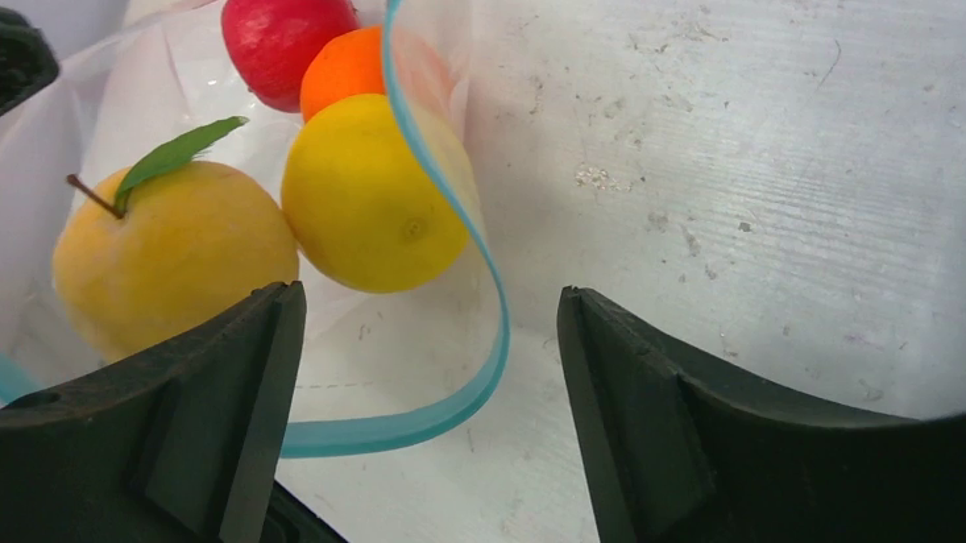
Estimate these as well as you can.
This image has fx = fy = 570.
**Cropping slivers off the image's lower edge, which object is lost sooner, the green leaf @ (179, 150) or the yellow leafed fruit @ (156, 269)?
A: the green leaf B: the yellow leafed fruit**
B

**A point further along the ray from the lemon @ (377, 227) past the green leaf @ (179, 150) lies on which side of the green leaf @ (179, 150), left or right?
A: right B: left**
B

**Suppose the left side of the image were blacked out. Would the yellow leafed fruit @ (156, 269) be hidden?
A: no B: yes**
B

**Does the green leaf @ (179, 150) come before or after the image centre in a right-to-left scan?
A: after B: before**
A

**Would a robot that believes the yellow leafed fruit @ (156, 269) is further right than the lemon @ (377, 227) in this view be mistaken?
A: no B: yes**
B

